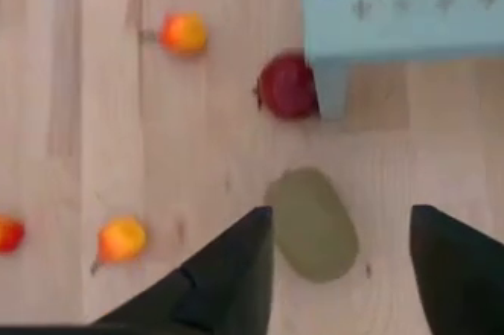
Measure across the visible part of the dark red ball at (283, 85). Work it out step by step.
Actual size ≈ 4.3 cm
Edges: (279, 53), (289, 119)
Size in pixels = √((289 − 279)² + (119 − 53)²) = 67 px
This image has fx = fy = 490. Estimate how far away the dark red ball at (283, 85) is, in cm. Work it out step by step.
Distance from the camera = focal length × actual size / size in pixels = 490 × 4.3 / 67 = 31.4 cm
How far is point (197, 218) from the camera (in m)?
0.342
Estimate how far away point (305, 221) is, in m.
0.298
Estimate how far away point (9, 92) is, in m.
0.369
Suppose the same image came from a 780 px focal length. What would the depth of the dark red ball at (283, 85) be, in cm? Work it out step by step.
Distance from the camera = focal length × actual size / size in pixels = 780 × 4.3 / 67 = 50.1 cm
